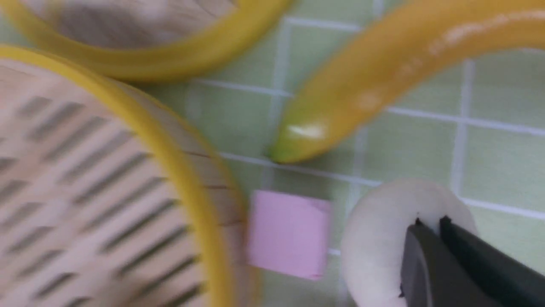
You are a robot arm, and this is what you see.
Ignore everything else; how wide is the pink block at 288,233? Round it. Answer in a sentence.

In reality, the pink block at 288,233 is 4 cm wide.

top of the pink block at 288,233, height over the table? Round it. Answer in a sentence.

The top of the pink block at 288,233 is 3 cm above the table.

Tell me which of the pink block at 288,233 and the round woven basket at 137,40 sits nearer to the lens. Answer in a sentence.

Weighing the pink block at 288,233 against the round woven basket at 137,40 for camera distance, the nearer is the pink block.

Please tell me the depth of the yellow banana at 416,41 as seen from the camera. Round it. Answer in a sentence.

From where the picture was taken, the yellow banana at 416,41 is about 17 cm away.

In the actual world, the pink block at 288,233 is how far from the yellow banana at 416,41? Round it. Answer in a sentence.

The real-world distance between the pink block at 288,233 and the yellow banana at 416,41 is approximately 10 cm.

